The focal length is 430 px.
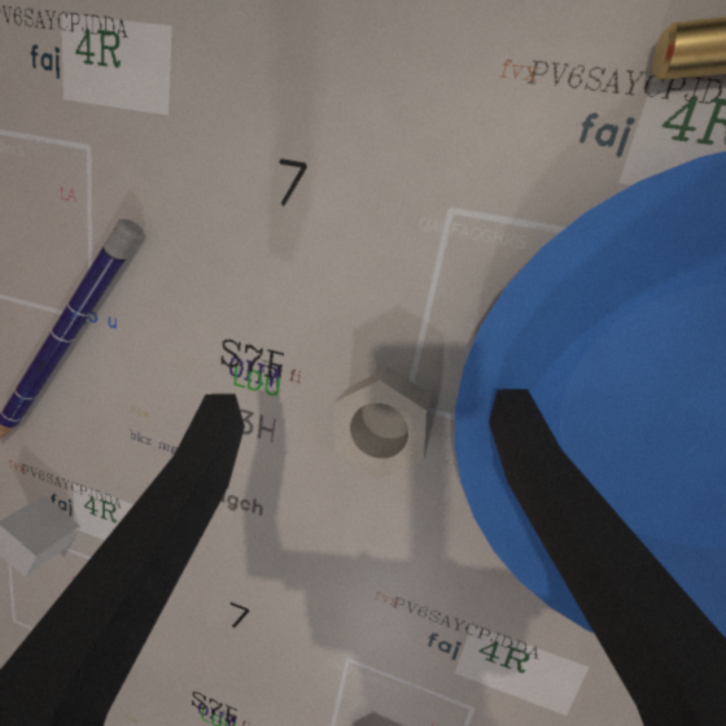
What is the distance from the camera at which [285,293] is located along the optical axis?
0.532 ft

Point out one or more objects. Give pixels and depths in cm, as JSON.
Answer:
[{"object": "block", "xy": [35, 534], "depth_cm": 20.8}, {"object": "pen", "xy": [70, 322], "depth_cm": 18.1}, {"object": "plate", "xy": [617, 380], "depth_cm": 13.7}]

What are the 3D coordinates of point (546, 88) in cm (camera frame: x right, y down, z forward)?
(5.4, -8.1, 12.6)

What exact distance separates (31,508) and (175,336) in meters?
0.13

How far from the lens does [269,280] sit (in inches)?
6.40

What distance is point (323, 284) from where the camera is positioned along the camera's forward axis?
15.8 centimetres

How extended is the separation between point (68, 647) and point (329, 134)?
0.496 feet

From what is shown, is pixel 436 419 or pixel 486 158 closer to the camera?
pixel 486 158

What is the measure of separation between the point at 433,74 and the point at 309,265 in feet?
0.24

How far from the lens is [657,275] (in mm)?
124

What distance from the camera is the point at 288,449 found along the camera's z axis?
17.9 centimetres

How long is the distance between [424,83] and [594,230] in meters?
0.07

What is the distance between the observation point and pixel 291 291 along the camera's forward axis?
16.1cm

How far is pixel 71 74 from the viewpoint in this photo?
162 mm

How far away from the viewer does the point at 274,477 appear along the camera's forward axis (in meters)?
0.18

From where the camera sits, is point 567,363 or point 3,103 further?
point 3,103

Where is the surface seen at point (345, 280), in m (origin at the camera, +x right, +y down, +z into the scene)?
(-0.006, -0.030, 0.155)

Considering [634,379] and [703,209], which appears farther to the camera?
[634,379]
